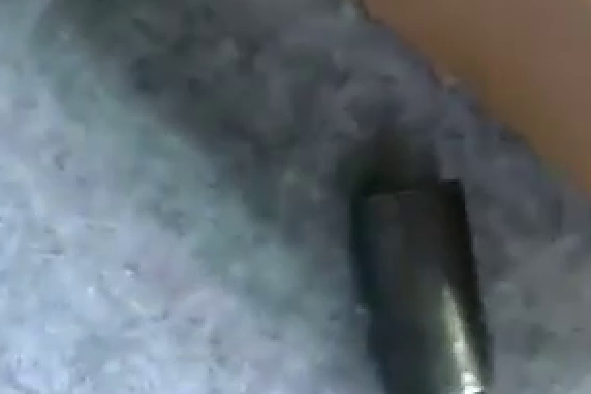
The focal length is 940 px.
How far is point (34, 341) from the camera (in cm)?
16.1
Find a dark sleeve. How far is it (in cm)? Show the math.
Position in the image: (420, 289)
Edge pixels: (362, 301), (478, 280)
Span in pixels = √((478 − 362)² + (301 − 280)²) = 118 px
Real span ≈ 1.9 cm
Depth = focal length × real span / span in pixels = 940 × 1.9 / 118 = 15.1 cm
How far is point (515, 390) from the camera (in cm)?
15.7
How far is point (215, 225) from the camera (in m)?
0.163
